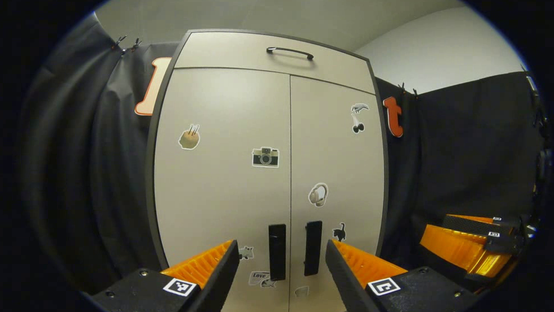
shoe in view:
No.
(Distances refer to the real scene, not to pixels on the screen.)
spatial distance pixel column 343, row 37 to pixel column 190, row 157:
278 cm.
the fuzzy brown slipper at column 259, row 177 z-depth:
No fuzzy brown slipper in this image.
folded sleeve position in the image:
Folded sleeve not found.
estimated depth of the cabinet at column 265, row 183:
31 cm.
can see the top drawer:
Yes.
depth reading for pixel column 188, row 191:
28 cm.
